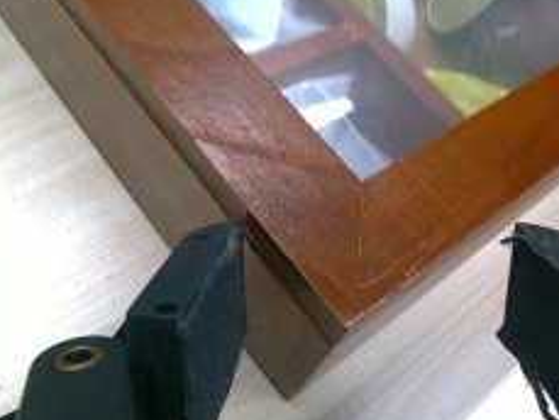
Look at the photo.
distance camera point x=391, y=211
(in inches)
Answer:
3.6
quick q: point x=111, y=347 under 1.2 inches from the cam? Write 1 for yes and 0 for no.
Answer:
0
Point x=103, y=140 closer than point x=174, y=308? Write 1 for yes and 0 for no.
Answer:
0
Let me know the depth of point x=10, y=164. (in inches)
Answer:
6.6
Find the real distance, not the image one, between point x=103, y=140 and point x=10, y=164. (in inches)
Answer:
1.2
